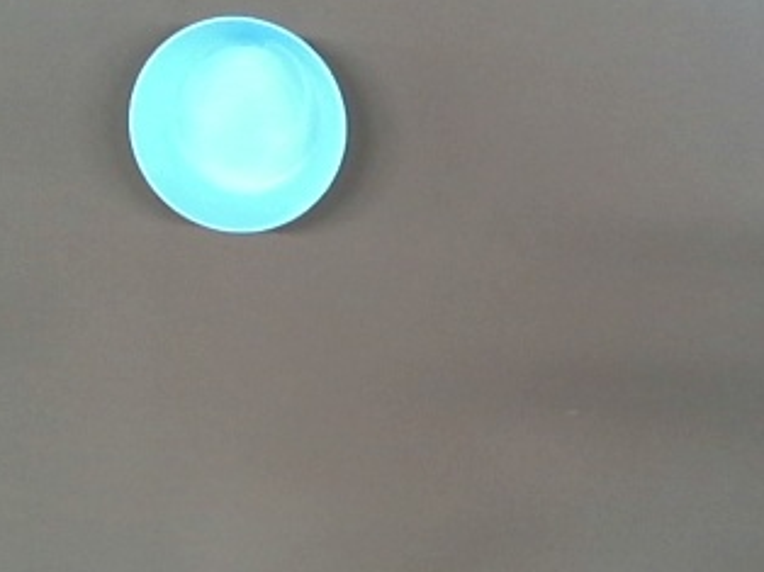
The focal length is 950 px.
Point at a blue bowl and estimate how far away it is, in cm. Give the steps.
Position in the image: (237, 103)
Edge pixels: (130, 125), (346, 125)
Size in the image = 346 - 130 = 216 px
Real size ≈ 12.1 cm
Distance from the camera = focal length · real size / size in the image = 950 · 12.1 / 216 = 53.2 cm
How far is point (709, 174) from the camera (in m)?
0.579
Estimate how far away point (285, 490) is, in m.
0.633
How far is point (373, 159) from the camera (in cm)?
57.2
